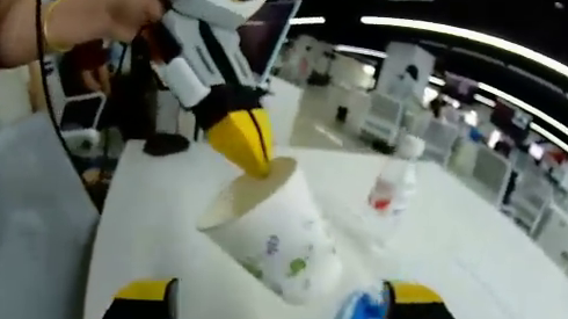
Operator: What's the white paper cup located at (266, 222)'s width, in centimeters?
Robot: It measures about 5.6 centimeters.
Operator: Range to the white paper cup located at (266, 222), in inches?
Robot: Looks like 4.8 inches.
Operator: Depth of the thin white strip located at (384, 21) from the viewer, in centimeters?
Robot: The thin white strip located at (384, 21) sits about 383.3 centimeters away.
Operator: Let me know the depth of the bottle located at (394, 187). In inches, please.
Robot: Somewhere near 12.1 inches.
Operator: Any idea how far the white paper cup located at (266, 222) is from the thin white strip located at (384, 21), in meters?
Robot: ~5.239 meters
